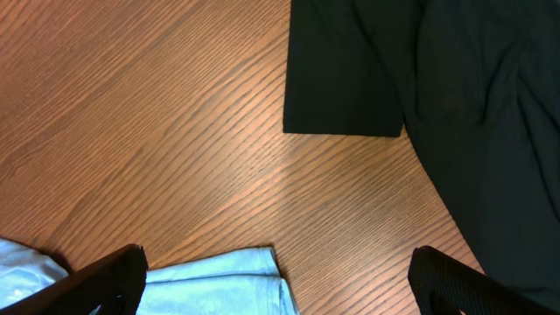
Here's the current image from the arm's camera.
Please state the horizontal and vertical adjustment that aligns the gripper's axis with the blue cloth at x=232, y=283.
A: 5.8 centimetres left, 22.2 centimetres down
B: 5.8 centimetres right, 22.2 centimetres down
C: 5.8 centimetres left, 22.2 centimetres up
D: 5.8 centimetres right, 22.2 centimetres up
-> A: 5.8 centimetres left, 22.2 centimetres down
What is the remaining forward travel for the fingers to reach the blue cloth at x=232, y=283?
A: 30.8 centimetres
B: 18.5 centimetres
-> B: 18.5 centimetres
